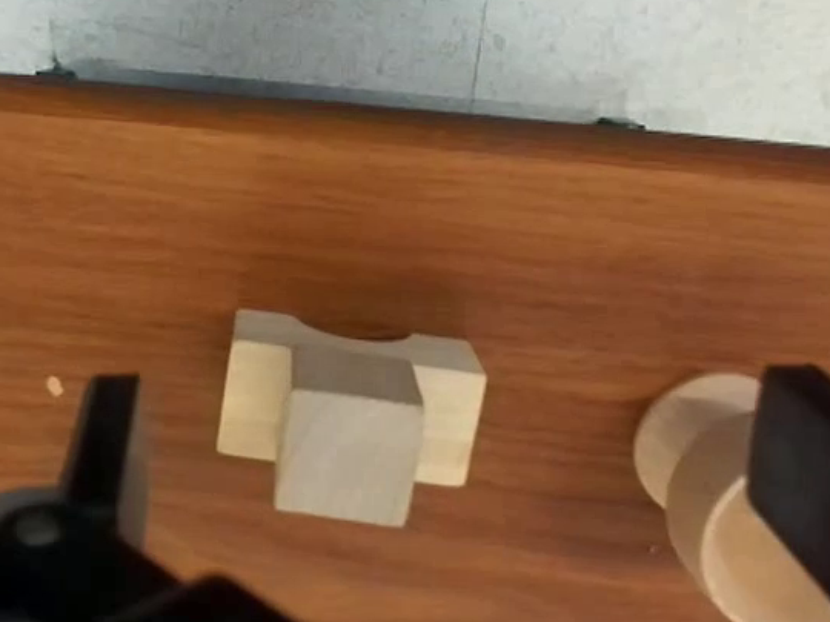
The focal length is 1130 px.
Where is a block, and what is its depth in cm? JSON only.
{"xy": [355, 416], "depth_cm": 22.9}
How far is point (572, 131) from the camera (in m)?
0.29
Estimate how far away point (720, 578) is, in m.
0.23
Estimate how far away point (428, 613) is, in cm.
31.0
